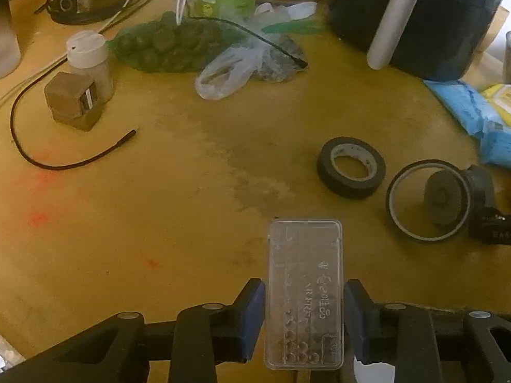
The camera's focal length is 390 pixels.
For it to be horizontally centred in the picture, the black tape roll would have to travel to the left.
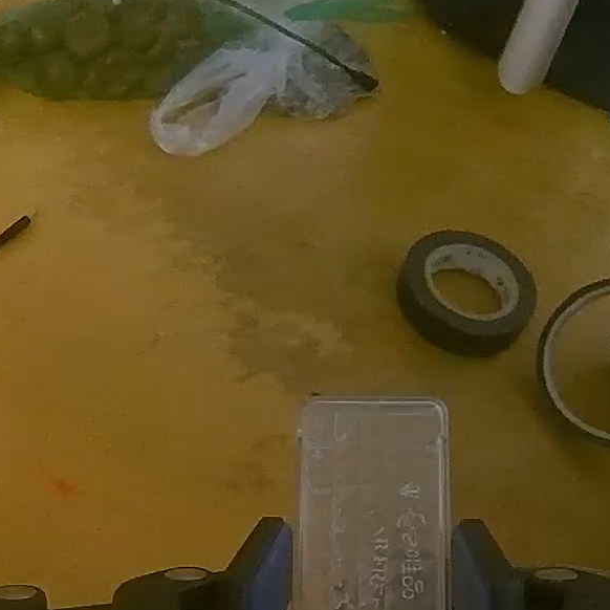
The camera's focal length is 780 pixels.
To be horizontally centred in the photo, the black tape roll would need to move left.
